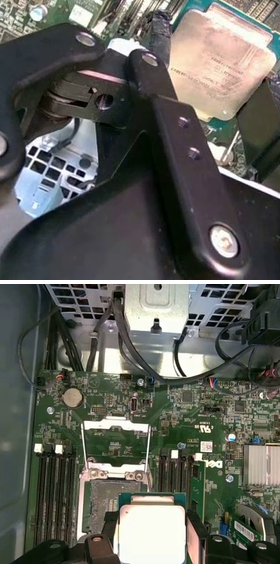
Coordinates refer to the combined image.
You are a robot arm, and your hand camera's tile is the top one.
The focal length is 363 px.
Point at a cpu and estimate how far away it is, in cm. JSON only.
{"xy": [223, 57], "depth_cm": 14.2}
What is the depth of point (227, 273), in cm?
5.7
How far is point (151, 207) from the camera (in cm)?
6.9
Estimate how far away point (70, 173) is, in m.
0.314
